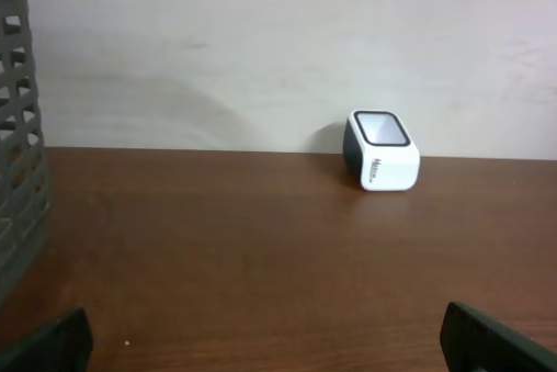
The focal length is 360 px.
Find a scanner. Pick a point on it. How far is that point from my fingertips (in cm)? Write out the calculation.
Where the fingertips would meet: at (265, 324), depth ≈ 9.5 cm
Scanner: at (383, 150), depth ≈ 50.8 cm
Ahead = object depth - fingertip depth = 50.8 - 9.5 = 41.3 cm
Right of the fingertips ≈ 16.4 cm
Down from the fingertips ≈ -10.2 cm
Distance = √(ahead² + right² + down²) = √(41.3² + 16.4² + (-10.2)²) = 45.6 cm
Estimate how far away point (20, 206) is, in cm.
31.0
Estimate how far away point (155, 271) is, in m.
0.351
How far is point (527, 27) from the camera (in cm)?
57.4
